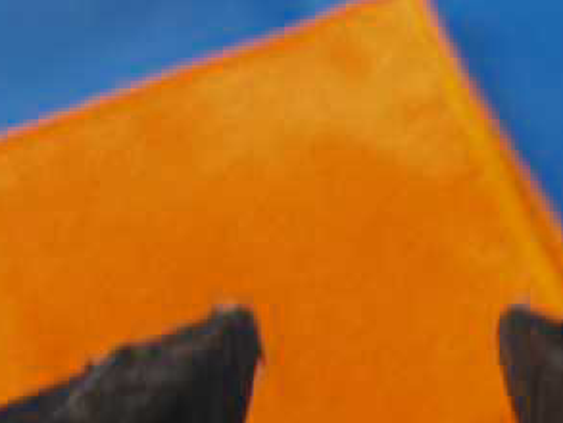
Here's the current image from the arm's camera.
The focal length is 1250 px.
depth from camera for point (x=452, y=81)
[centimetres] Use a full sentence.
From the lens, point (x=452, y=81) is about 36.8 centimetres away.
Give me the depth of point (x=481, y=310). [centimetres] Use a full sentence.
Point (x=481, y=310) is at a depth of 33.6 centimetres.
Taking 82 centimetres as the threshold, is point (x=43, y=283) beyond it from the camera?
no
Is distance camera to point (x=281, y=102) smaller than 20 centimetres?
no
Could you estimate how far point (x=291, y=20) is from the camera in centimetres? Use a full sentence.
The depth of point (x=291, y=20) is 38.3 centimetres.
